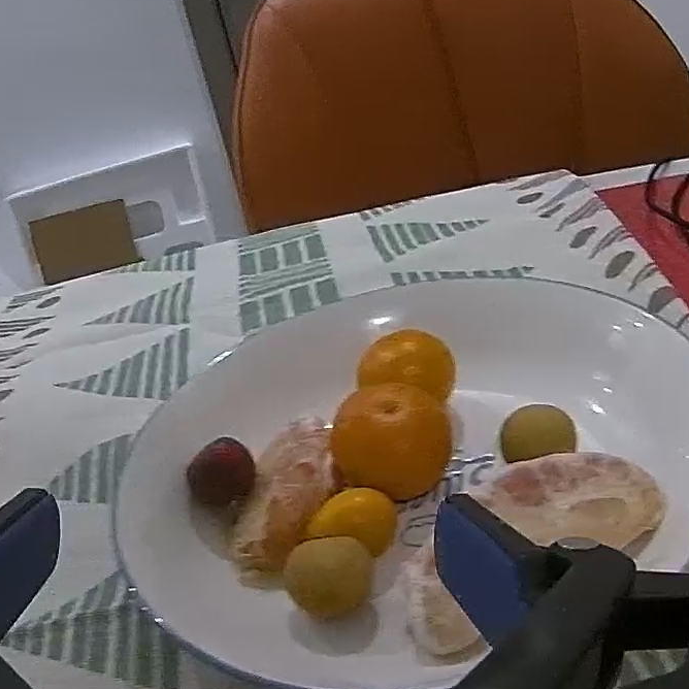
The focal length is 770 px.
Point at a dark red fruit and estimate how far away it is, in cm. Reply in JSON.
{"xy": [222, 471], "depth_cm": 26.0}
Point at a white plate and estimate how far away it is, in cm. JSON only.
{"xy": [676, 361], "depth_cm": 23.0}
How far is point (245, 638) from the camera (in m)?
0.20
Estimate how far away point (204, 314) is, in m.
0.43
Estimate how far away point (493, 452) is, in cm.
26.5
